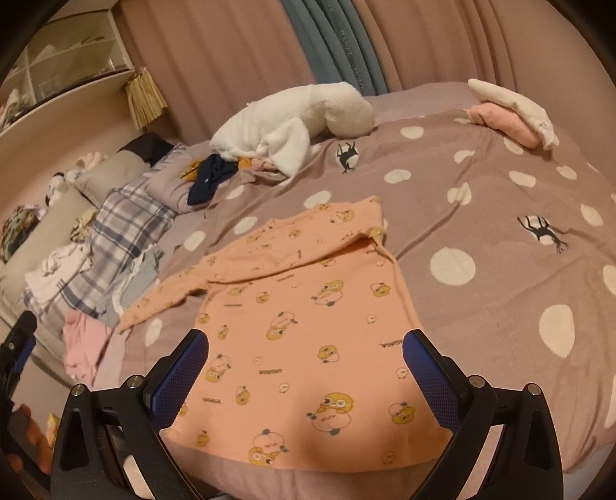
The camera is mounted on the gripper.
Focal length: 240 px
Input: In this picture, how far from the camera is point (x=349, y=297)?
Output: It's about 299 mm away.
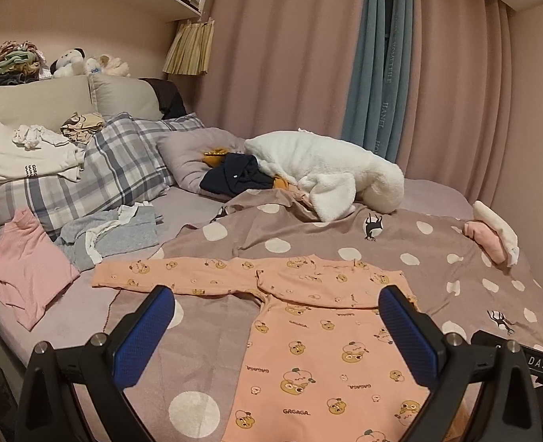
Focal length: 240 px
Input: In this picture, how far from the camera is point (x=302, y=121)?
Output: It's about 1397 mm away.
